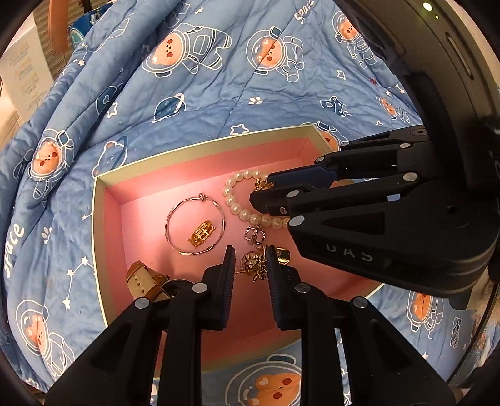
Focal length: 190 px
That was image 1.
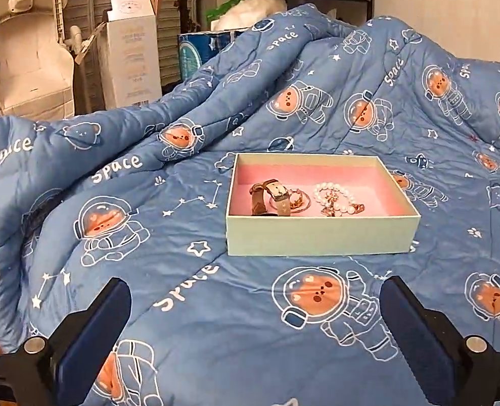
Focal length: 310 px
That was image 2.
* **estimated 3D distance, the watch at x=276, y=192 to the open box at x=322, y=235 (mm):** 62
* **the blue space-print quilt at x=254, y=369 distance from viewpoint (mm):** 195
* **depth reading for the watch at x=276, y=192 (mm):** 309
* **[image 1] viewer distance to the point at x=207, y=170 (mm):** 167
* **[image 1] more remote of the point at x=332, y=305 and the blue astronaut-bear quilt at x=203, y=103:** blue astronaut-bear quilt at x=203, y=103
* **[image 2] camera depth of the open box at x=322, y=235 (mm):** 292
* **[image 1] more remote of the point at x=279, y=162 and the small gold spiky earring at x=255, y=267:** point at x=279, y=162
